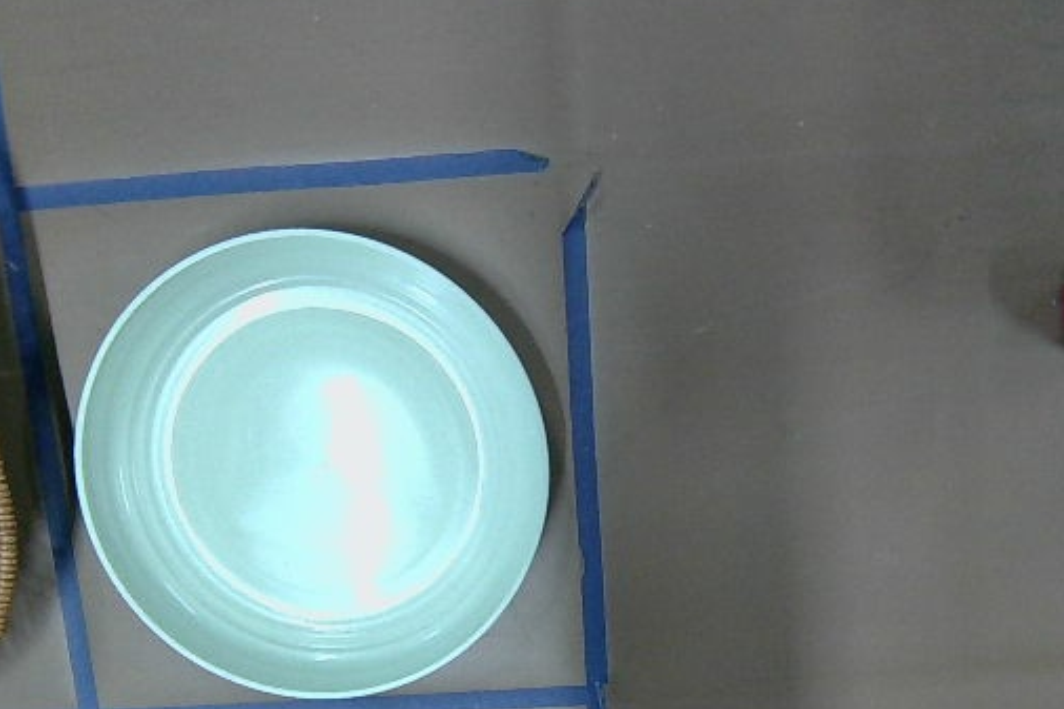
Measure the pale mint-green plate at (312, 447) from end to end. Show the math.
Physical size ≈ 19.4 cm
Opposite edges: (76, 462), (547, 462)
Size in the image = 547 - 76 = 471 px
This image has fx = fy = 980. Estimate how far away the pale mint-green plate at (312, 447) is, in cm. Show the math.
Distance from the camera = focal length × physical size / size in the image = 980 × 19.4 / 471 = 40.4 cm
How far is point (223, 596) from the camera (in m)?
0.432
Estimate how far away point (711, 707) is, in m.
0.454
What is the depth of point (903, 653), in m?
0.448
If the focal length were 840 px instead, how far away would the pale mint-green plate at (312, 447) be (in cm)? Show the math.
Distance from the camera = focal length × physical size / size in the image = 840 × 19.4 / 471 = 34.6 cm
